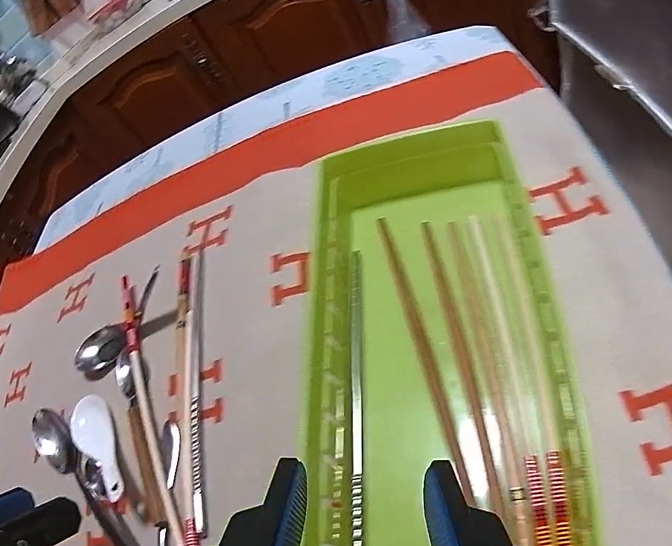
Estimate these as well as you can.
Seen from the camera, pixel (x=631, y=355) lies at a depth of 18.6 centimetres.
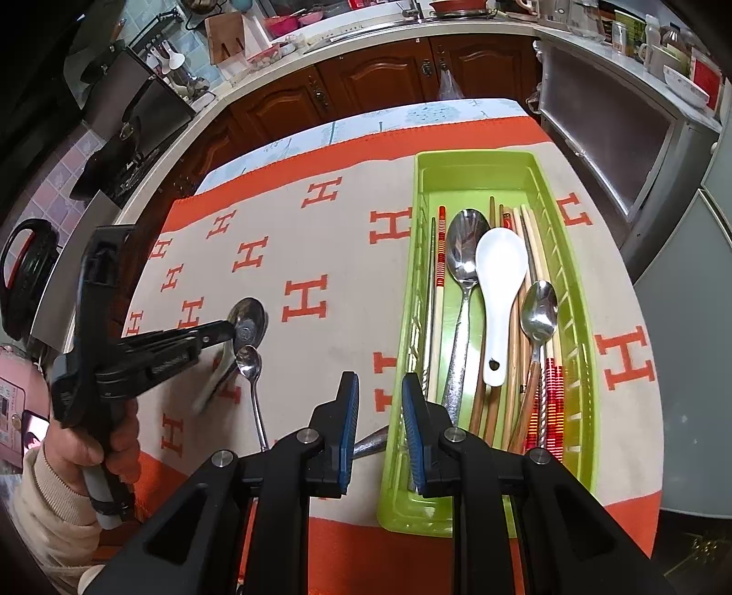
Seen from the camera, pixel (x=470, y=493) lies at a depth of 5.5 centimetres.
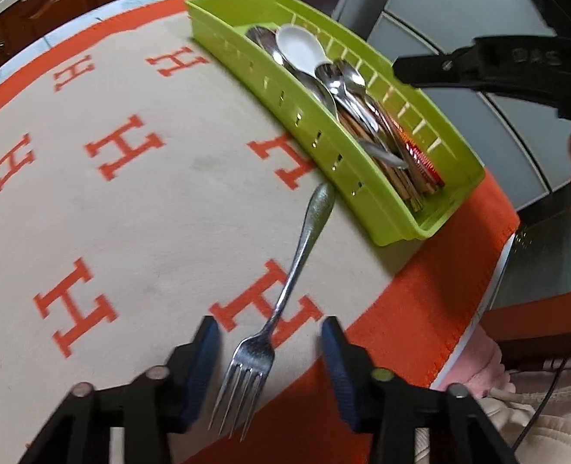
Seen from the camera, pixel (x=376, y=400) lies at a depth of 6.2 centimetres.
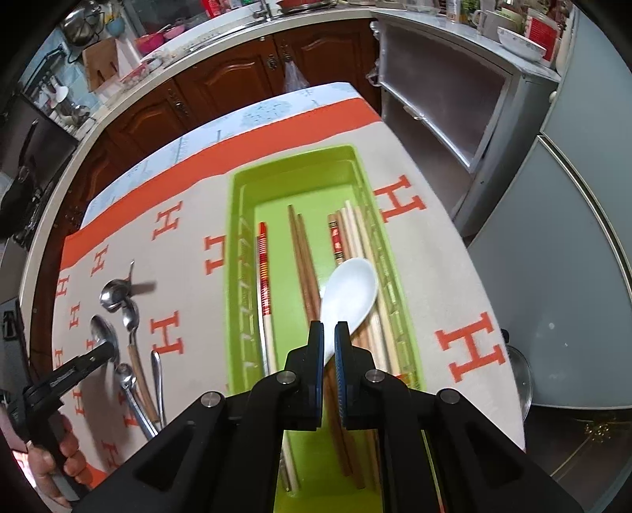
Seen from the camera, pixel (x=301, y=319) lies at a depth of 18.7 centimetres.
